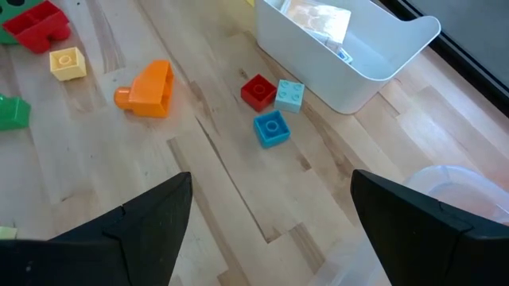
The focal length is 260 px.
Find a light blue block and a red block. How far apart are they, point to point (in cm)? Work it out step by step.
Light blue block: at (290, 90), depth ≈ 31.6 cm
Red block: at (40, 26), depth ≈ 31.8 cm
Gap in the image plane ≈ 32.0 cm
Depth gap = 31.8 - 31.6 = 0.2 cm
Straight-line distance = √(gap in the image plane² + depth gap²) = √(32.0² + 0.2²) = 32.0 cm
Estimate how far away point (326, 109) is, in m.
0.332
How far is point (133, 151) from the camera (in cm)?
29.4
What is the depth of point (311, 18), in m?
0.339
